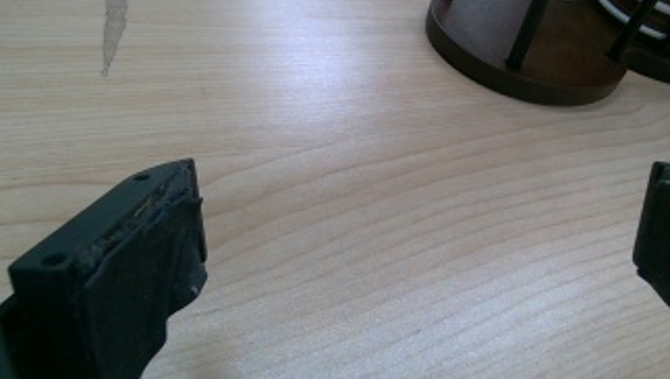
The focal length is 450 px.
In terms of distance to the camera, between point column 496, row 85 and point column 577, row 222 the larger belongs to point column 496, row 85.
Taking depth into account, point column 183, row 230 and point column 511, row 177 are 12.6 centimeters apart.
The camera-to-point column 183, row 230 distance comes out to 8.3 centimeters.
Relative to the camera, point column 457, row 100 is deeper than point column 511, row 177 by 2.9 centimeters.
